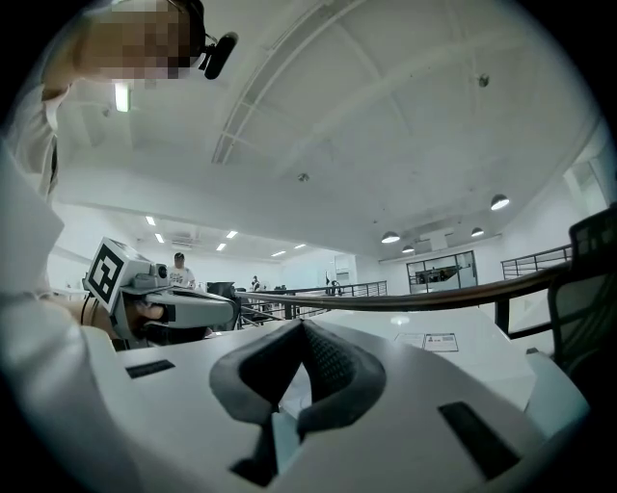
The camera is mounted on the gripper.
**Question:** please estimate depth for point (358, 147)
Answer in a sentence.
**Answer:** Point (358, 147) is at a depth of 7.5 feet.

**Question:** please estimate depth for point (389, 120)
Answer in a sentence.
**Answer:** Point (389, 120) is at a depth of 5.8 feet.

**Question:** please estimate depth for point (328, 138)
Answer in a sentence.
**Answer:** Point (328, 138) is at a depth of 7.0 feet.

**Question:** please estimate depth for point (375, 139)
Answer in a sentence.
**Answer:** Point (375, 139) is at a depth of 7.0 feet.

**Question:** please estimate depth for point (306, 139)
Answer in a sentence.
**Answer:** Point (306, 139) is at a depth of 7.0 feet.

**Question:** please estimate depth for point (345, 302)
Answer in a sentence.
**Answer:** Point (345, 302) is at a depth of 2.4 feet.

